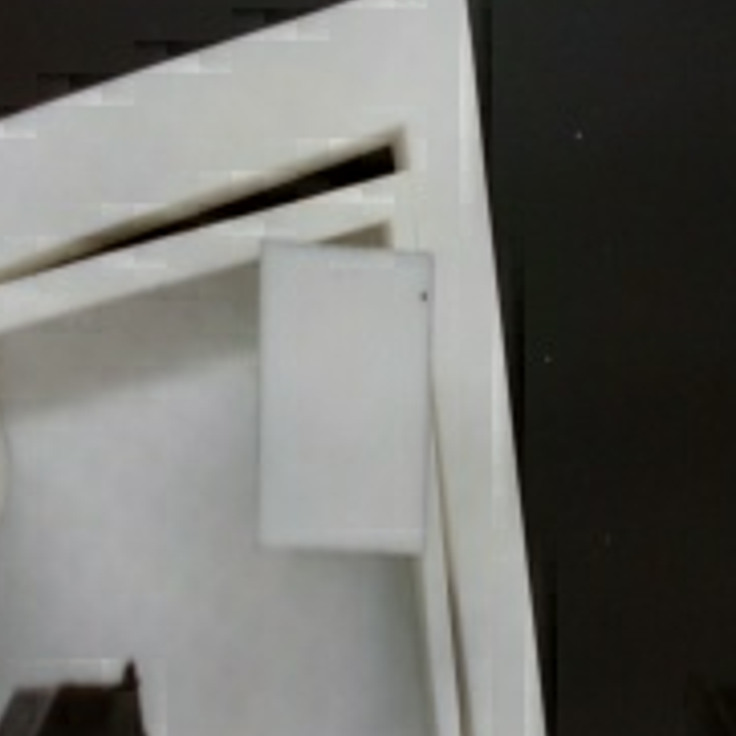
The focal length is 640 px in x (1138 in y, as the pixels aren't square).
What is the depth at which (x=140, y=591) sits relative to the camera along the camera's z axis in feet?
0.652

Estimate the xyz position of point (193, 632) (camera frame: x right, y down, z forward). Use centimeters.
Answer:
(-5.5, 4.7, 20.1)

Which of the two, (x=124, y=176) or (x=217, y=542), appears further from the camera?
(x=217, y=542)

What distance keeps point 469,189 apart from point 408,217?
0.017m

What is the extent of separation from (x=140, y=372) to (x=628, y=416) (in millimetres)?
157

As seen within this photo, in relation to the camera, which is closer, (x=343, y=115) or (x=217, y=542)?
(x=343, y=115)

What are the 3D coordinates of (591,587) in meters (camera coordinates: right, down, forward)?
(0.075, 0.041, 0.214)

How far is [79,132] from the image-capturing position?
0.555ft

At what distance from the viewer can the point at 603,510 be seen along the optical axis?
8.41 inches

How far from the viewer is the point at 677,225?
0.212 metres

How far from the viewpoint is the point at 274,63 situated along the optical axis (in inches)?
6.71

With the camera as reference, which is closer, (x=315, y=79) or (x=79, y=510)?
(x=315, y=79)

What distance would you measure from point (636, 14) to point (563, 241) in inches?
1.84

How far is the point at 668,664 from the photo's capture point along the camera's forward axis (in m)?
0.217

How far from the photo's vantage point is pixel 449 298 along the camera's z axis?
179 mm

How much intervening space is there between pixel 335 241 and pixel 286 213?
0.049 feet

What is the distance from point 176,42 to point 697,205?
16.9 cm

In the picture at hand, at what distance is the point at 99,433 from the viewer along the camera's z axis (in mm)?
196

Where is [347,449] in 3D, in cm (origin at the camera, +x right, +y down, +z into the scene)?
(-0.4, 0.9, 12.9)

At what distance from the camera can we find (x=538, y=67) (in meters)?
0.206

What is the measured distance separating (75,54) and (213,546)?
3.64 inches
